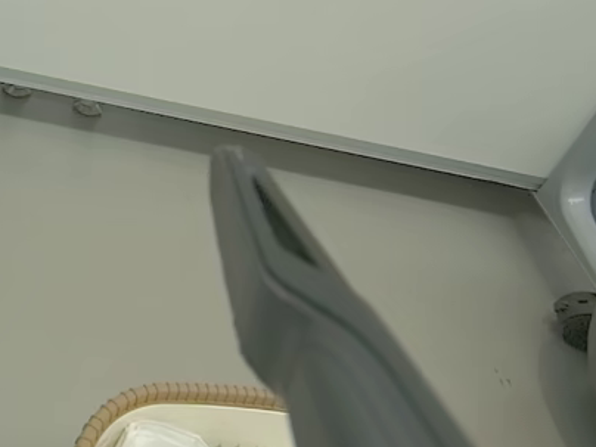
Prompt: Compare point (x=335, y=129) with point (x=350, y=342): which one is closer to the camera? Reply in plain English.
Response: I'd say point (x=350, y=342).

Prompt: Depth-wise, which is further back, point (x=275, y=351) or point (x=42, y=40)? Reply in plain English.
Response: Point (x=42, y=40) is farther.

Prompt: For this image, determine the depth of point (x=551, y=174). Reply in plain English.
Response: That's 104.9 cm.

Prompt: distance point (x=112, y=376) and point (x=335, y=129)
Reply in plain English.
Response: Estimated: 43.9 cm.

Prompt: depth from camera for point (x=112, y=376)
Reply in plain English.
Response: 66.1 cm.

